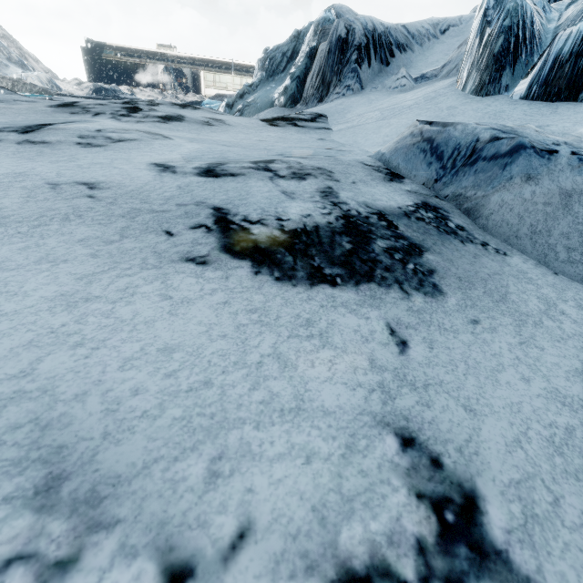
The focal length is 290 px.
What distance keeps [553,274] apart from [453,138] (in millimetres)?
1711

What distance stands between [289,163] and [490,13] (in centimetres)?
604

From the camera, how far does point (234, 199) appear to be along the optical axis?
181 cm

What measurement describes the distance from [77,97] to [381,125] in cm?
2452

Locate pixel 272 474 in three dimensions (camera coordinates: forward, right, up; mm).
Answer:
(637, -41, -399)

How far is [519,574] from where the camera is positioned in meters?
0.59

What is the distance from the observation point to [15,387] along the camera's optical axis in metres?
0.71

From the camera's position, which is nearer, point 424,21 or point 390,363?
point 390,363

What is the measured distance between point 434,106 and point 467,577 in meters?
7.01

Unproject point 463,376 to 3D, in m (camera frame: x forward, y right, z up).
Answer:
(1.01, 0.59, -0.29)

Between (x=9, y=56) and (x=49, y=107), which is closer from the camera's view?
(x=49, y=107)

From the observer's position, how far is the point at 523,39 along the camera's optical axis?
16.1 ft

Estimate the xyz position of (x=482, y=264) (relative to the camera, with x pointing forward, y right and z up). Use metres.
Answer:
(1.81, 1.19, 0.17)

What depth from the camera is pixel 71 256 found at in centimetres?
120

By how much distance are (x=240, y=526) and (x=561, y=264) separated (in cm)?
250

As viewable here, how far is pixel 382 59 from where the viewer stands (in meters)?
9.52

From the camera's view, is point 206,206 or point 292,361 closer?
point 292,361

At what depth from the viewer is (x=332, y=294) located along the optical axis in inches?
47.9

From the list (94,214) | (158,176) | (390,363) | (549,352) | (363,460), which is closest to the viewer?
(363,460)

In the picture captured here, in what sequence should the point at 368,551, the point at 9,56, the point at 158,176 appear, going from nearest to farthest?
1. the point at 368,551
2. the point at 158,176
3. the point at 9,56

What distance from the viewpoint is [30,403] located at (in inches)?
26.8

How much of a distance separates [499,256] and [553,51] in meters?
4.46

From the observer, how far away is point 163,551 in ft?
1.66
